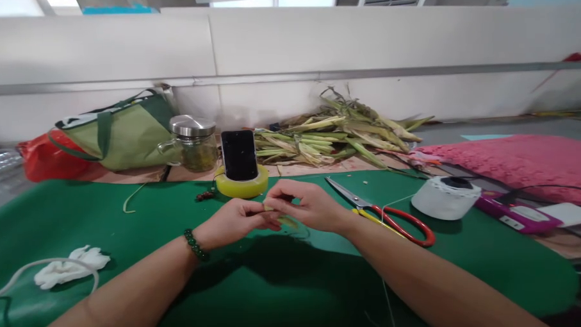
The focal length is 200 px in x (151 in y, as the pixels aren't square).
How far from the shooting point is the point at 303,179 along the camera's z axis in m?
0.520

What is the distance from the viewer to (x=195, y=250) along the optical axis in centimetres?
22.6

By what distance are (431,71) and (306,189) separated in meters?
0.841

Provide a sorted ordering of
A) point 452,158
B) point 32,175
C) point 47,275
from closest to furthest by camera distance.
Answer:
point 47,275, point 32,175, point 452,158

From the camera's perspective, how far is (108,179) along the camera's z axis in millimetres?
455

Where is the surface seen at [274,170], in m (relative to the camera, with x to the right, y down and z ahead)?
(-0.046, 0.024, 0.543)

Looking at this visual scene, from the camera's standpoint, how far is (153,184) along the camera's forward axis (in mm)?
429

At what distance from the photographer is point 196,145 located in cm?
45.7

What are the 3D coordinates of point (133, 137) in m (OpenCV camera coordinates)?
(-0.375, -0.080, 0.406)

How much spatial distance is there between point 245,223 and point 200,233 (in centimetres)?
5.9

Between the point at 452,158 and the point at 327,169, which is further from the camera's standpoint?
the point at 452,158

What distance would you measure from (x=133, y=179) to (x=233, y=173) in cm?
28.8

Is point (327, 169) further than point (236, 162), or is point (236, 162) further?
point (327, 169)

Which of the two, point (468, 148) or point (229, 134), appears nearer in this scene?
point (229, 134)

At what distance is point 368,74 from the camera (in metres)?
0.731

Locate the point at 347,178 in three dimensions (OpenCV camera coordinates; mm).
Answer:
(133, 48, 541)

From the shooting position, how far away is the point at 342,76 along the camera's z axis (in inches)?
27.64

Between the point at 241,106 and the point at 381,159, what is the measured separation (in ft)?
1.672

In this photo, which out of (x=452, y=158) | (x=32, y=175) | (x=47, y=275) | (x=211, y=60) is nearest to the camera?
(x=47, y=275)

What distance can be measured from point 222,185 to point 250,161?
0.313 ft

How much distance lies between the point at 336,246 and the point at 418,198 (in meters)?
0.216

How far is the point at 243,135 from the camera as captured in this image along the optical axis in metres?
0.429

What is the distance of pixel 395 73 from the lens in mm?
761
